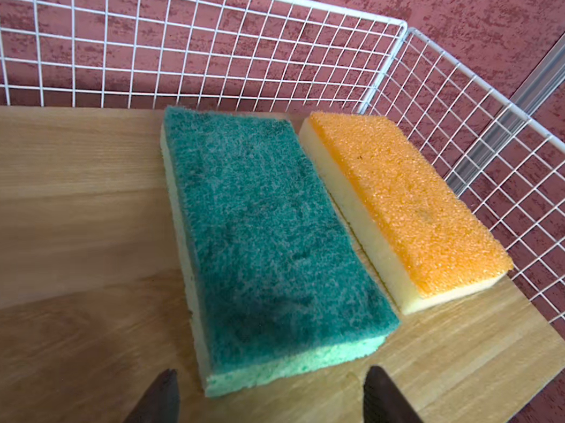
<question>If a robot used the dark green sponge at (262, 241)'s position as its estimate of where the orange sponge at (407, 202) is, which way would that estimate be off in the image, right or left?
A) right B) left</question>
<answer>B</answer>
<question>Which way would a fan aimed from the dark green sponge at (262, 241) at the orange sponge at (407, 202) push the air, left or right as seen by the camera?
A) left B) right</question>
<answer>B</answer>
